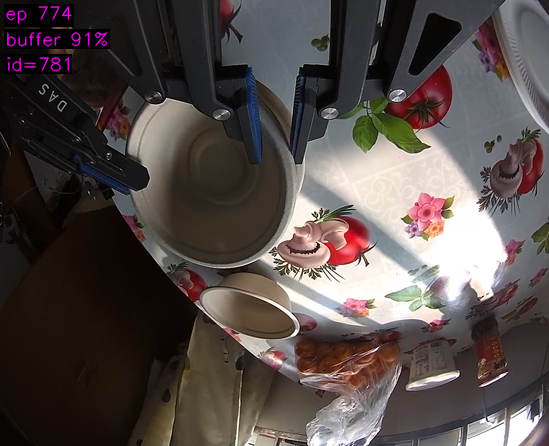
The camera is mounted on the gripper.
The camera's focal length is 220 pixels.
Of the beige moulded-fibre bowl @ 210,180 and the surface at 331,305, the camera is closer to the beige moulded-fibre bowl @ 210,180.
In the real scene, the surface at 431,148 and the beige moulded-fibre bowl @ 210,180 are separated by 18.9 cm, point to point.
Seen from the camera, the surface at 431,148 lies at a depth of 14.3 cm.
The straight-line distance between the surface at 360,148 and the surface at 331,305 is 22.0 cm.
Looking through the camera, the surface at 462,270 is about 20.5 cm away.
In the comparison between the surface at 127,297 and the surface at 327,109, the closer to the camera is the surface at 327,109.
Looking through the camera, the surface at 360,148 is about 16.3 cm away.
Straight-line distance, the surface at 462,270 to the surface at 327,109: 27.6 cm.
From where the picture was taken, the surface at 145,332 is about 74.9 cm away.
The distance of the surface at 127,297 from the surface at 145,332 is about 16.7 cm.
